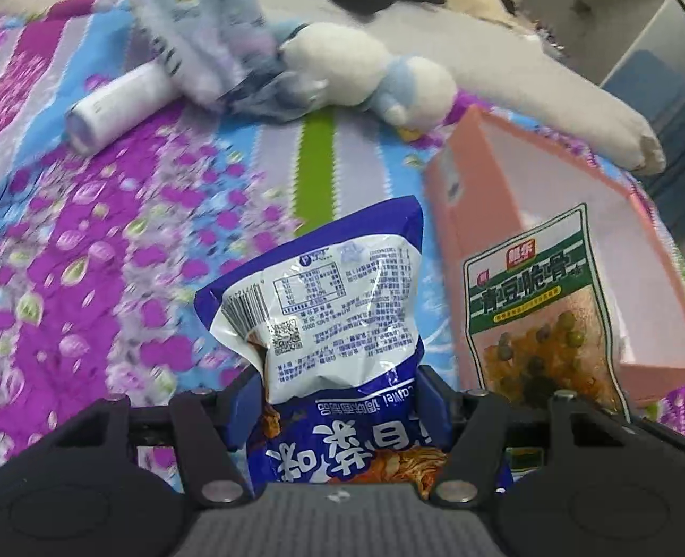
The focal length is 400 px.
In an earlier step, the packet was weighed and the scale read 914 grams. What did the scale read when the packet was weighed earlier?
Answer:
914 grams
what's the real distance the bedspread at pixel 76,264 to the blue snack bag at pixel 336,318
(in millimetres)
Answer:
About 236 mm.
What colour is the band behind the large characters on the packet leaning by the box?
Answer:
The band is green.
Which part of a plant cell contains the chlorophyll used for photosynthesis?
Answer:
Chlorophyll is found in the chloroplasts.
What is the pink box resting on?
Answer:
The pink box is resting on the patterned bedspread.
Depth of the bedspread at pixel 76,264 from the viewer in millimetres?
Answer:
Close to 260 mm.
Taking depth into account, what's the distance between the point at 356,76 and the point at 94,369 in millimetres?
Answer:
~405 mm
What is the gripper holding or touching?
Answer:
a blue and white food packet
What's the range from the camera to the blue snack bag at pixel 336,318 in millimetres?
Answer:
Looks like 145 mm.
